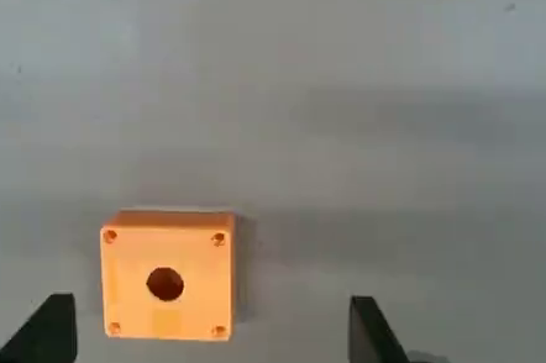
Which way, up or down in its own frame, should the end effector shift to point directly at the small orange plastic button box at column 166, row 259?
down

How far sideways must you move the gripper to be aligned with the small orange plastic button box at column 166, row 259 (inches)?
1.4 inches left

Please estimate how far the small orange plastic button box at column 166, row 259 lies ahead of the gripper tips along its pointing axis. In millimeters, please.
116 millimeters

